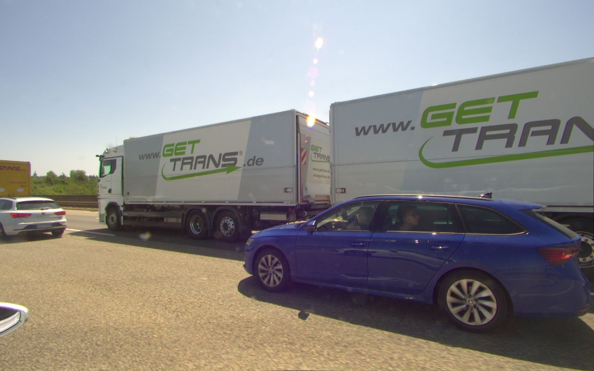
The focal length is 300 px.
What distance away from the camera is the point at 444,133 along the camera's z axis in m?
6.19

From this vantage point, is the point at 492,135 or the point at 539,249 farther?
the point at 492,135

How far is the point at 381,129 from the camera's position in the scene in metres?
6.87

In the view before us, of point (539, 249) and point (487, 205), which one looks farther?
point (487, 205)

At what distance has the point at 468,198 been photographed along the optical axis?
3.78m

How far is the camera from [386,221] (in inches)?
154

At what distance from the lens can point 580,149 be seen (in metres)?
5.11

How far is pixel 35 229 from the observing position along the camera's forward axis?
33.6 ft

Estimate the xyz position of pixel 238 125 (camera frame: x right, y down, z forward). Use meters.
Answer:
(-1.75, -1.89, 9.13)

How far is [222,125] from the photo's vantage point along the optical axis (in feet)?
31.0

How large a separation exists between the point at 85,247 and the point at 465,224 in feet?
31.2

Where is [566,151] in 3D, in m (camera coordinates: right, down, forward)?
(4.59, -0.65, 5.19)

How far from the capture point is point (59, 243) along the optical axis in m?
9.53

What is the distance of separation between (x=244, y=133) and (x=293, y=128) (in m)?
1.66

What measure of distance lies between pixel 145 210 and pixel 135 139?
8.79 ft

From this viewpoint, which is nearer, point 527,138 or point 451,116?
point 527,138

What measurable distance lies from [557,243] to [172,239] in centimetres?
1000

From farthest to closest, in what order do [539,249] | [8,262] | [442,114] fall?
[8,262] → [442,114] → [539,249]

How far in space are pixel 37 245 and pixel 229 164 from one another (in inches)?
240

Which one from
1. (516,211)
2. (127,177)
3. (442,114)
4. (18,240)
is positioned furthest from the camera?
(127,177)

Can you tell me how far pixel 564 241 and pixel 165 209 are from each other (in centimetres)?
1204

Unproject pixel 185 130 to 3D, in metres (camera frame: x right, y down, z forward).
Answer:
(-3.83, -2.00, 10.36)

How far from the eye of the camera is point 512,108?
5.63 m
